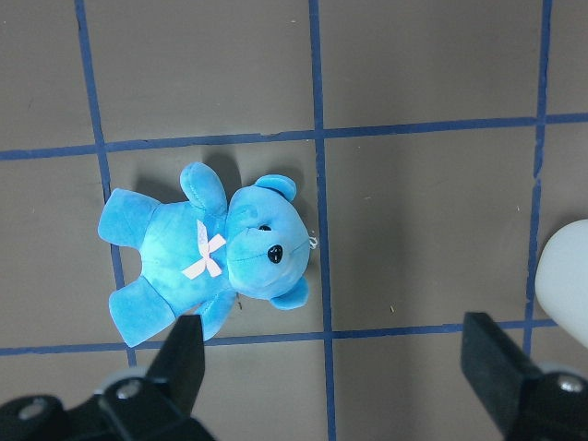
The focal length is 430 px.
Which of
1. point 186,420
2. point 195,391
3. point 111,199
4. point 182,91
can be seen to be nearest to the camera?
point 186,420

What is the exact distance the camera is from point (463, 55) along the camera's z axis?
1.469 feet

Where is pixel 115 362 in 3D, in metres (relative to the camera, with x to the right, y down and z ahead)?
(-0.205, 0.163, 0.494)

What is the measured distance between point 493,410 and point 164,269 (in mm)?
343

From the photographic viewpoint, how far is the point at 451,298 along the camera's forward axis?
484 millimetres

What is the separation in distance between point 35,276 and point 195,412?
0.784 ft

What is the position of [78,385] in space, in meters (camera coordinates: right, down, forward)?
(-0.251, 0.192, 0.497)

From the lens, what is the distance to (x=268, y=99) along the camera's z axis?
0.452 meters

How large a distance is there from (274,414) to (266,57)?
40.1 cm

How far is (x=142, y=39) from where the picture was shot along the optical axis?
0.444 m

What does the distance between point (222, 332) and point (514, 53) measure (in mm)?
439

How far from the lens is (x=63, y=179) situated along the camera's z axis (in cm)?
46.6

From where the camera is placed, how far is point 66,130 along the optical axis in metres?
0.458

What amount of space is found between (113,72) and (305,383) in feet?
1.319

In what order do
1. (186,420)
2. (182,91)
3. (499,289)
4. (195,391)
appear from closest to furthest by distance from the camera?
(186,420)
(195,391)
(182,91)
(499,289)

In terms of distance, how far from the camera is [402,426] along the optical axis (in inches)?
19.72

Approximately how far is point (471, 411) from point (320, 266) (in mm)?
248

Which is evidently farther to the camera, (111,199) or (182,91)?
(182,91)

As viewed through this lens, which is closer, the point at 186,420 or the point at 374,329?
the point at 186,420

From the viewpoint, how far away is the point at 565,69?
1.483 ft

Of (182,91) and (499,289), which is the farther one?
(499,289)

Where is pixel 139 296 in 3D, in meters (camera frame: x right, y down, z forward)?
(-0.148, 0.073, 0.411)

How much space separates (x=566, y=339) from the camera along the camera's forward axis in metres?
0.489
